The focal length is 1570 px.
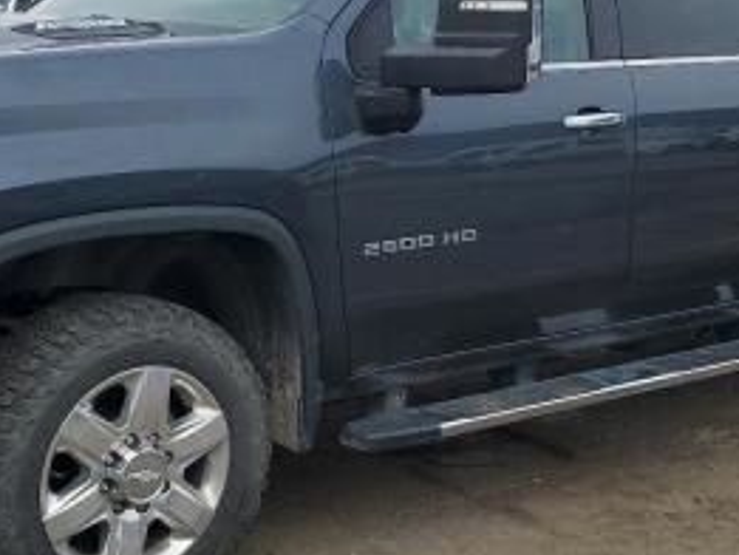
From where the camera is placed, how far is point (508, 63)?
161 inches

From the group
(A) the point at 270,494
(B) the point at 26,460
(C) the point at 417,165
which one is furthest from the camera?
(A) the point at 270,494

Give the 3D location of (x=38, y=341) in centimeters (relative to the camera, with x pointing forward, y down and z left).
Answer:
(381, 16, 81)

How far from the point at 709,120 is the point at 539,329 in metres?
0.93

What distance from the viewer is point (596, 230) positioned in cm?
490

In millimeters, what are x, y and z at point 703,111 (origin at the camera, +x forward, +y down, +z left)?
(5182, -536, -1084)

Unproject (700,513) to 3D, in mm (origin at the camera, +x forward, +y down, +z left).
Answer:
(5138, 773, -1080)

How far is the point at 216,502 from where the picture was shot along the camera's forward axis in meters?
4.12

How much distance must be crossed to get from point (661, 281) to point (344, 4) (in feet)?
5.06

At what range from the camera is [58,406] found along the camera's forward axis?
3764mm

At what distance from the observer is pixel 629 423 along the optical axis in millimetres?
6170

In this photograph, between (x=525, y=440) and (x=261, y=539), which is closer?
(x=261, y=539)

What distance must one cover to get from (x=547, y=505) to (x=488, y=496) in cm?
21

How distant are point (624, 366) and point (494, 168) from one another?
1.03 m

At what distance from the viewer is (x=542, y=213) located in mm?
4739

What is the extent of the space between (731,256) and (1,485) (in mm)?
2786

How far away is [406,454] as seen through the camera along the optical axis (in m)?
5.70

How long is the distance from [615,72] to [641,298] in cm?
75

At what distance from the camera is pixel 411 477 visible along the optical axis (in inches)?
214

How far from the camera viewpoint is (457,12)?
4.12 metres

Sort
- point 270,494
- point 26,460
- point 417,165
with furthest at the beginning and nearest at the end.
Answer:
point 270,494 → point 417,165 → point 26,460

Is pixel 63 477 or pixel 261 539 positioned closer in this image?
pixel 63 477

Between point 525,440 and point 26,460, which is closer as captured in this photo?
point 26,460
